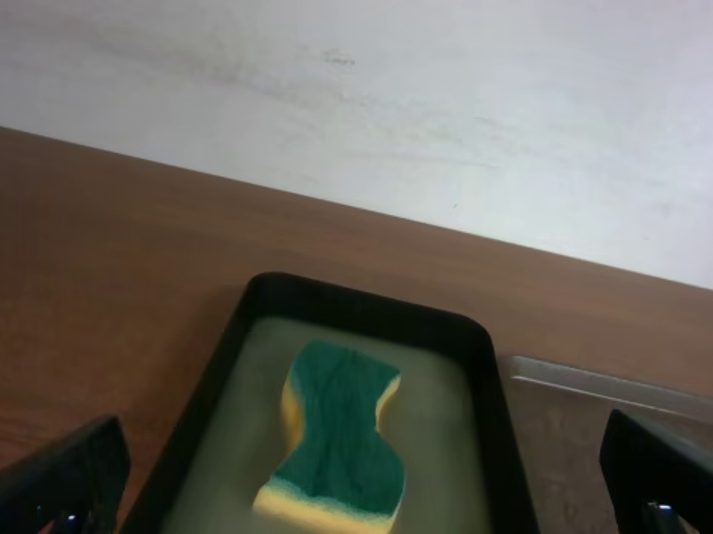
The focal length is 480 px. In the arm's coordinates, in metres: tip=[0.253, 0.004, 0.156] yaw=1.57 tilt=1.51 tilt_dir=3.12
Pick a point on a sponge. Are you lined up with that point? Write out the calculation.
Sponge: at (339, 432)
Where the gripper would land if lowered vertically: below the image
Gap right in the image ≈ 0.019 m
Gap up in the image ≈ 0.122 m
Image right, in the arm's axes = (cos(yaw), sin(yaw)) = (cos(1.57), sin(1.57)) = (0.001, 1.000)
Image up, in the arm's axes = (-sin(yaw), cos(yaw)) = (-1.000, 0.001)
Move = gap right × image right + gap up × image up = 0.019 × (0.001, 1.000) + 0.122 × (-1.000, 0.001) = (-0.122, 0.019) m
New position = tip + move = (0.253, 0.004) + (-0.122, 0.019) = (0.131, 0.023) m
Distance to move = √((-0.122)² + 0.019²) = 0.123 m
Lined up (within 0.02 m)? 0.123 ≥ 0.02, so no
